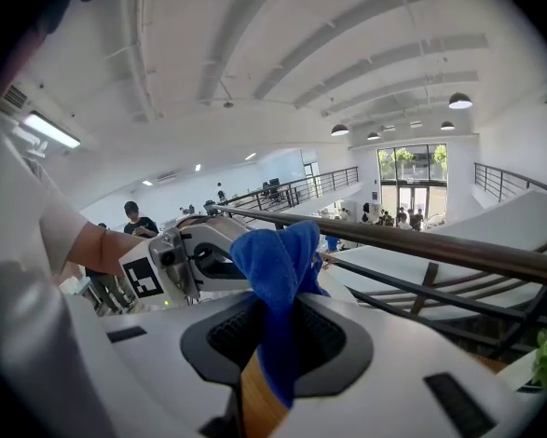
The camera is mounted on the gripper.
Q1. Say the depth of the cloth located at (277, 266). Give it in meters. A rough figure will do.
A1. That's 0.09 m.

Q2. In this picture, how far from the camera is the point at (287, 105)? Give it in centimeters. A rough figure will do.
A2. Somewhere near 398 cm.

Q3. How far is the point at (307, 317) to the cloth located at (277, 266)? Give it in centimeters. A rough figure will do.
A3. I get 4 cm.

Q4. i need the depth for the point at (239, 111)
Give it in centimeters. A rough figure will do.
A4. The point at (239, 111) sits about 359 cm away.

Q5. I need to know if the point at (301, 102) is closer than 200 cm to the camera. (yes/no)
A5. No

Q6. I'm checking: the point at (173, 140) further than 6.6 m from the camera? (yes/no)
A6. No

